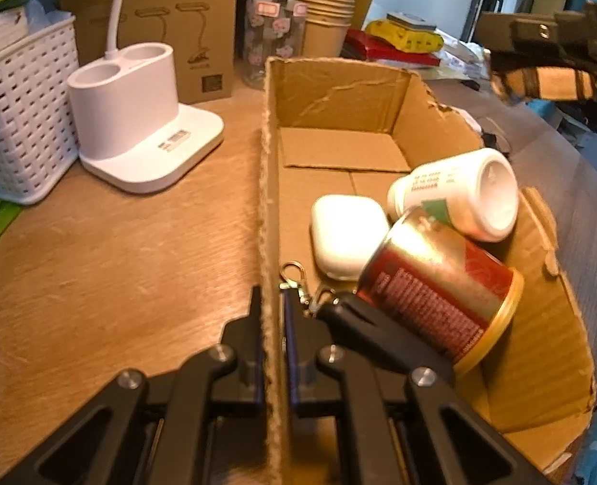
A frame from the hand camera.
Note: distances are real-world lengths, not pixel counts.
how far away is point (166, 86) from point (298, 410) 0.227 m
how far away is point (261, 63) from point (434, 289) 0.276 m
how far away is point (128, 222) from point (411, 307) 0.162 m
Point (166, 86) is how far from the camera? 0.187 m
Which is farther out, point (261, 63) or point (91, 283)? Point (261, 63)
Estimate how far from the lens point (411, 307) is. 0.108 m
